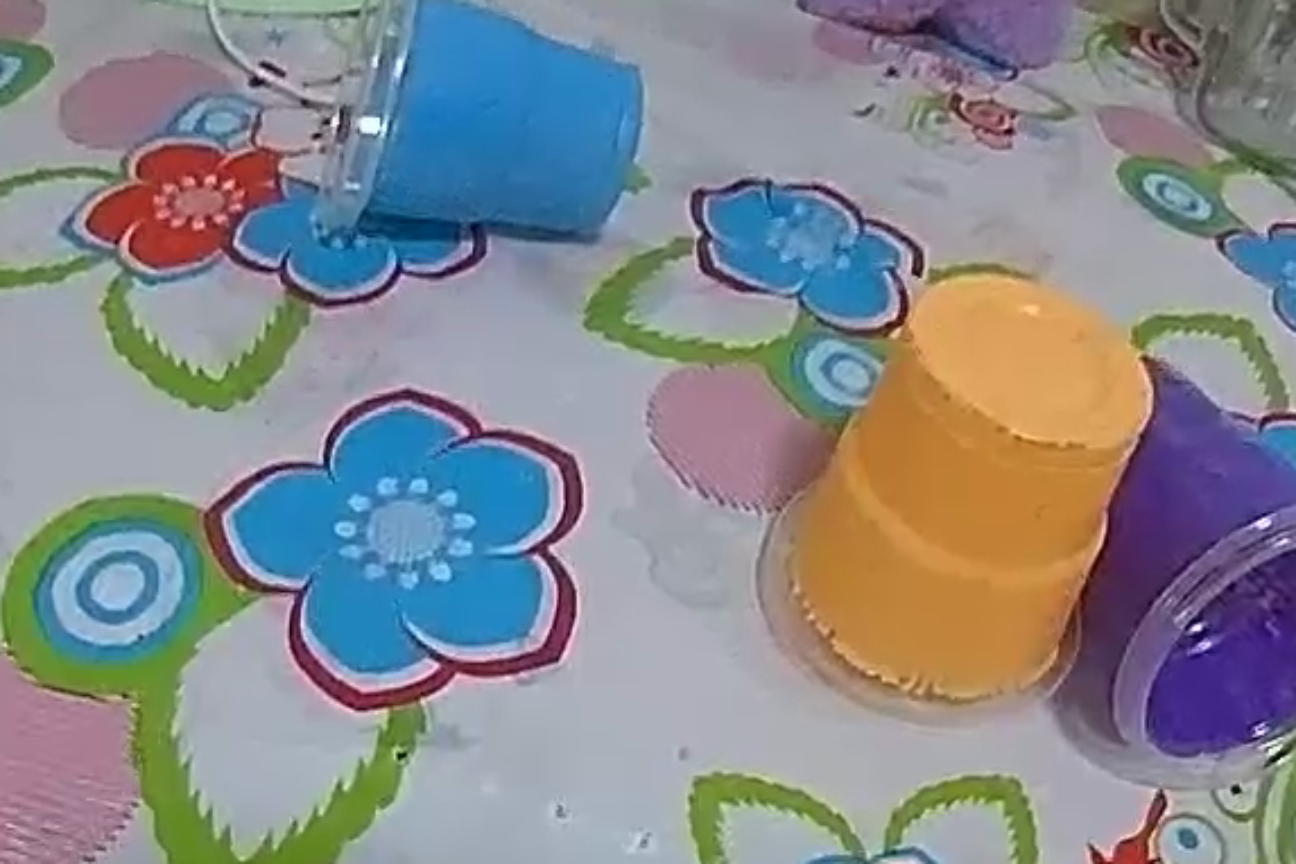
Which is safer from a crop that removes the bottom part of the photo, the purple cup at (1170, 614) or the blue cup at (491, 123)? -> the blue cup
Which is horizontally closer to the left edge of the image, the blue cup at (491, 123) or the purple cup at (1170, 614)? -> the blue cup
A tray lid slides in from the camera's right side. Which is hidden last: the purple cup at (1170, 614) or the orange cup at (944, 541)? -> the orange cup
A person stands opposite the camera, facing it. Is 'reach right from the orange cup at (944, 541)' the right advice for getting the blue cup at (491, 123)? -> yes
